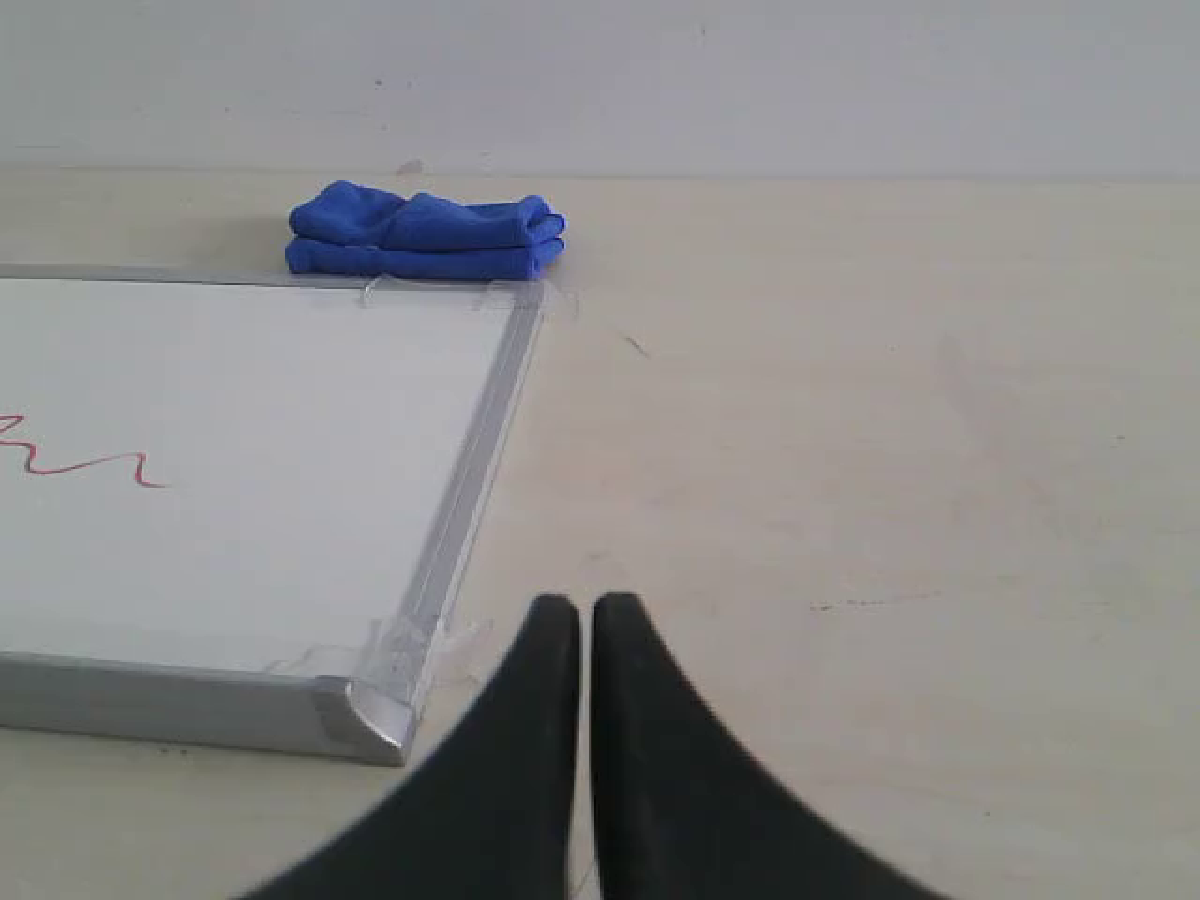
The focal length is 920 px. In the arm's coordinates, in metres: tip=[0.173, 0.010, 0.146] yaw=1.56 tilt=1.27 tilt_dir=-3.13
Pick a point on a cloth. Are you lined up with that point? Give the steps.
Cloth: at (428, 233)
Going straight down, the gripper lands: below the picture
Gap right in the picture ≈ -0.103 m
Gap up in the picture ≈ 0.406 m
Picture right, in the arm's axes = (cos(yaw), sin(yaw)) = (cos(1.56), sin(1.56)) = (0.011, 1.000)
Picture up, in the arm's axes = (-sin(yaw), cos(yaw)) = (-1.000, 0.011)
Move = gap right * picture right + gap up * picture up = -0.103 * (0.011, 1.000) + 0.406 * (-1.000, 0.011) = (-0.407, -0.099) m
Goal = tip + move = (0.173, 0.010) + (-0.407, -0.099) = (-0.234, -0.089) m
Distance to move = sqrt((-0.407)^2 + (-0.099)^2) = 0.419 m
Lined up (within 0.02 m)? 0.419 >= 0.02, so no
